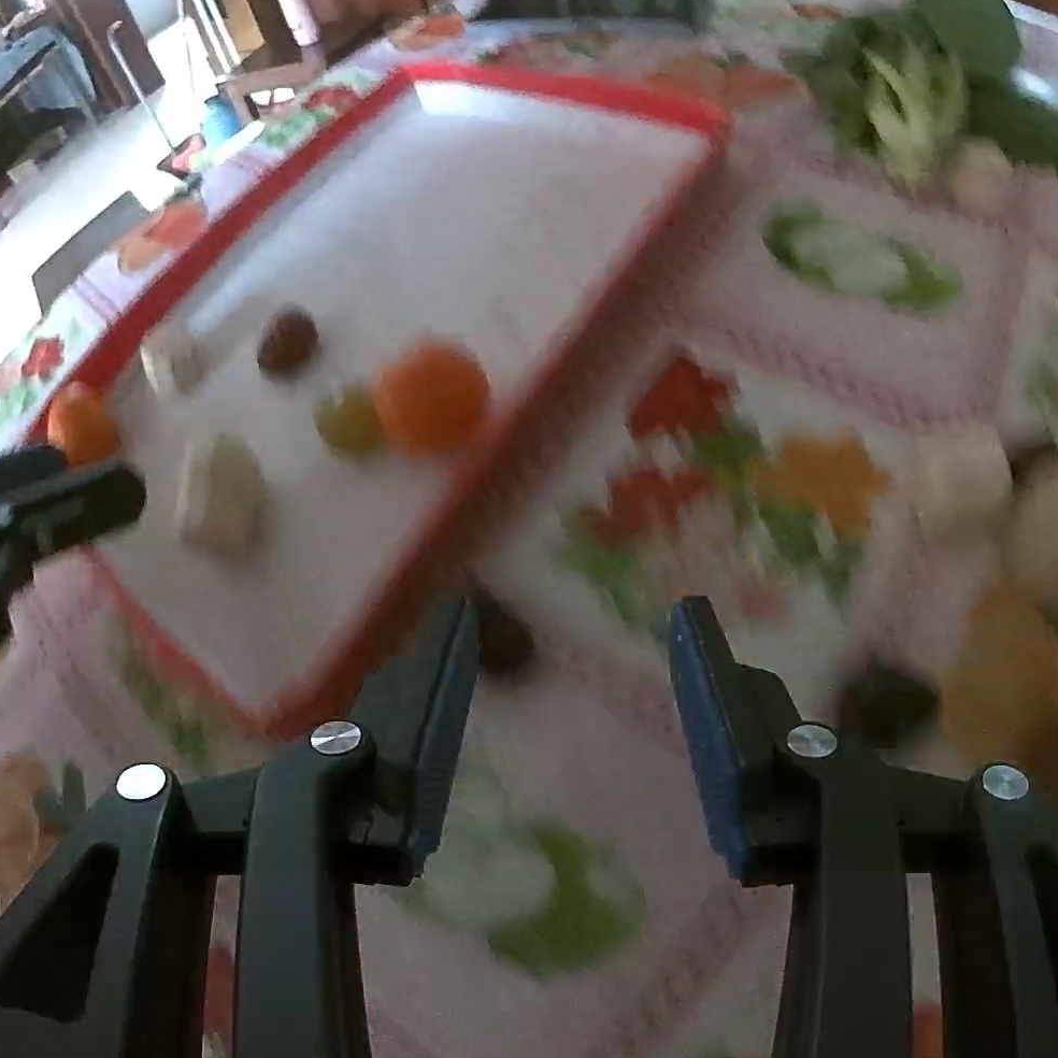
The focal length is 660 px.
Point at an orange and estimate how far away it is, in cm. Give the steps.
Pixel: (435, 394)
Endpoints: (386, 437), (478, 363)
Apparent size = sqrt((478 - 386)^2 + (437 - 363)^2) = 118 px
True size ≈ 3.8 cm
Distance from the camera = focal length * true size / apparent size = 660 * 3.8 / 118 = 21.3 cm
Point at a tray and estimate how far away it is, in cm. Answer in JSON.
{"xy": [489, 210], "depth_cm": 28.3}
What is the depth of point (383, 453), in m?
0.22
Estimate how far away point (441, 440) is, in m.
0.21
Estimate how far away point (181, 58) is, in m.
2.80
